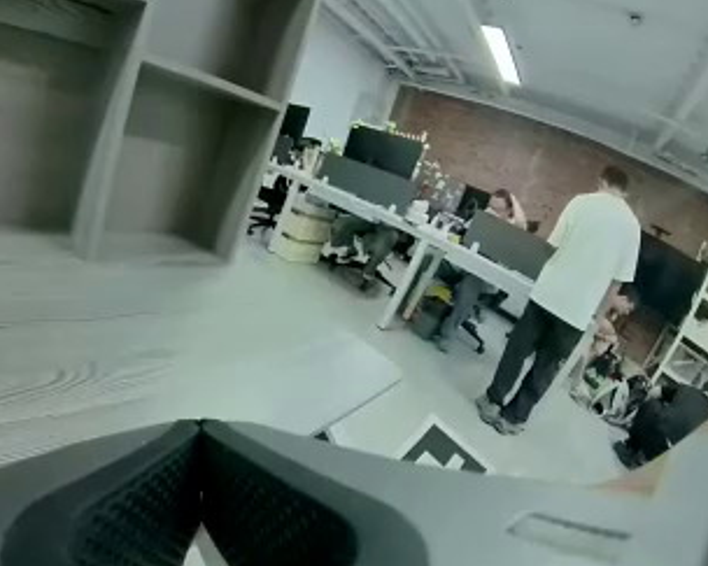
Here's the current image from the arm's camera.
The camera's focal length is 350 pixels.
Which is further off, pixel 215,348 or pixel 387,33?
Pixel 387,33.

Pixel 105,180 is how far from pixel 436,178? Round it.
2.5m.

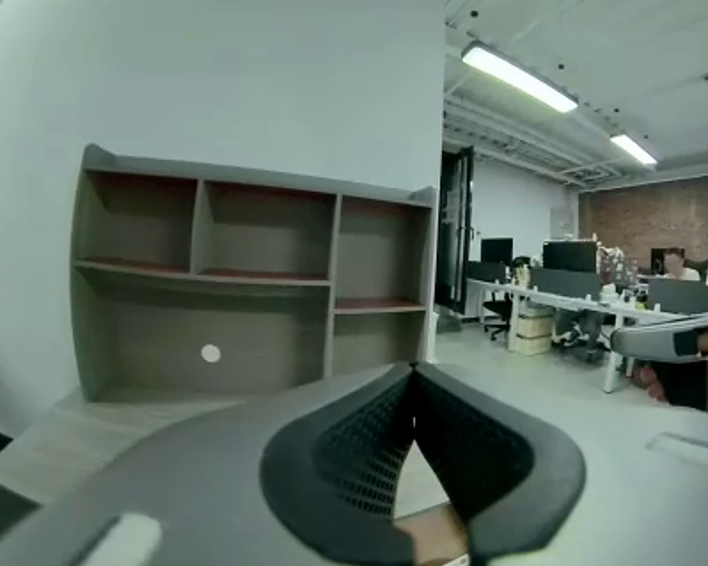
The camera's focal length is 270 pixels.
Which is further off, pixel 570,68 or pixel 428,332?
Pixel 570,68.

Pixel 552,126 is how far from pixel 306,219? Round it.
3.6m.

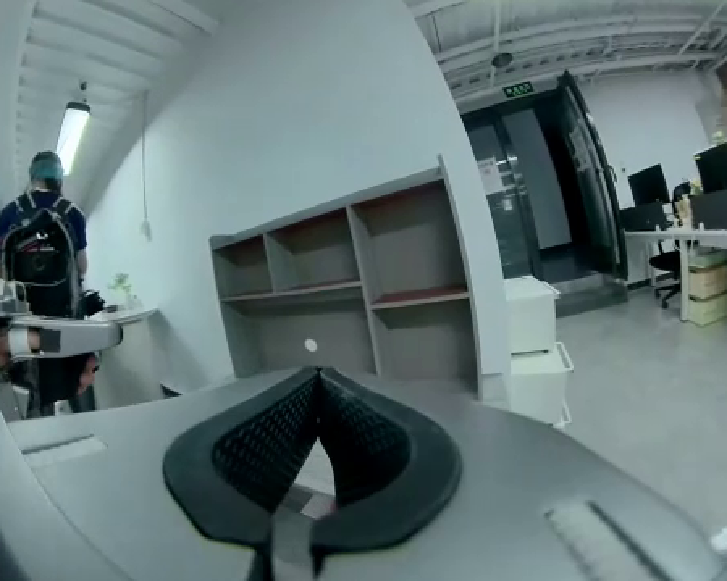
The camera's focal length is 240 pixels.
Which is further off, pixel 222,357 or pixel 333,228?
Pixel 222,357.

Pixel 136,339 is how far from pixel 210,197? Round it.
0.9m.

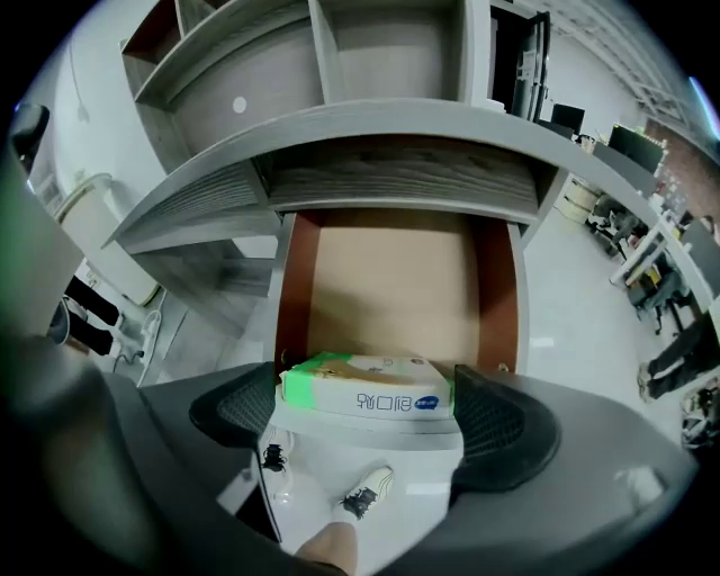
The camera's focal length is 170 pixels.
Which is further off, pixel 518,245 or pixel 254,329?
Pixel 254,329.

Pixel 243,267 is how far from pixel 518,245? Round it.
0.8m.

